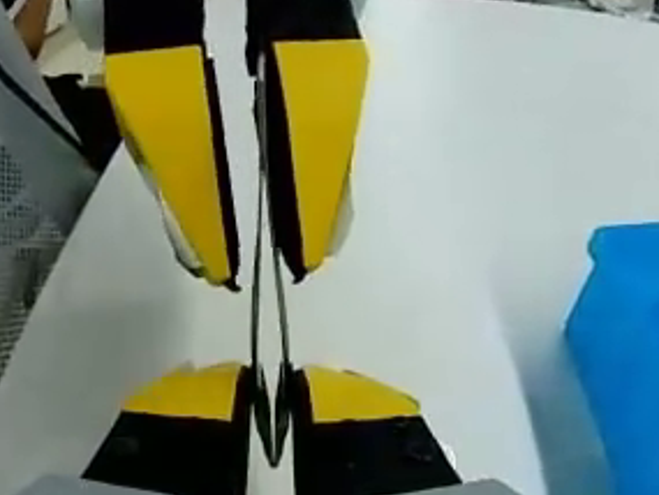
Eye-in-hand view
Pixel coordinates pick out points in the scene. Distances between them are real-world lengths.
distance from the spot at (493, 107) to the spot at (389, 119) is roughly 10.1 cm
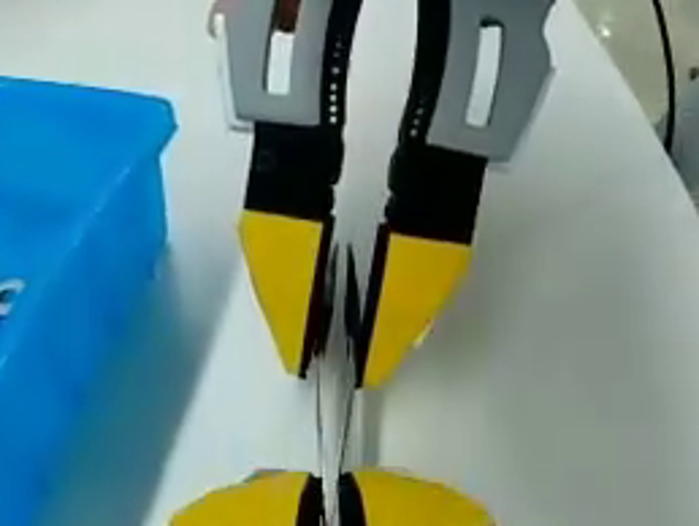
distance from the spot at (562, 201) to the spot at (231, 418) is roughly 16.8 cm
